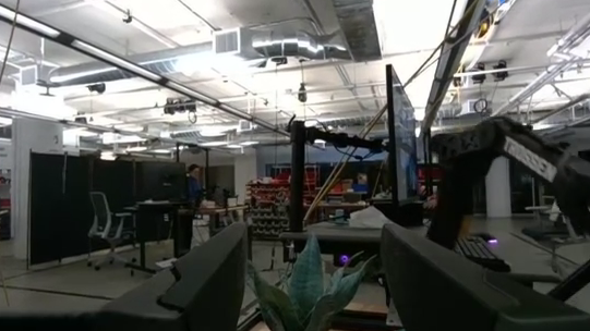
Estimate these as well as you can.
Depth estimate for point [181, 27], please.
Around 370.7cm.
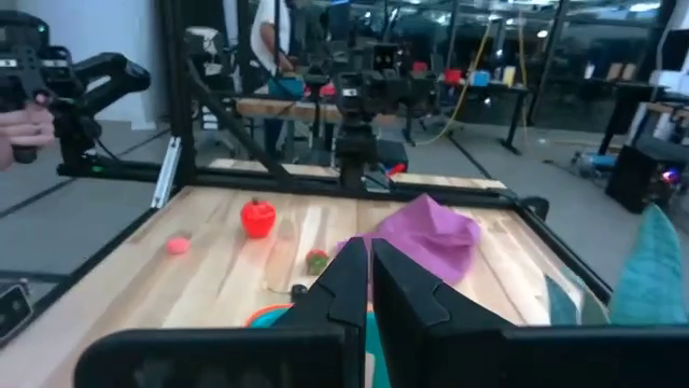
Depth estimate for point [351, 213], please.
Around 69.9cm.
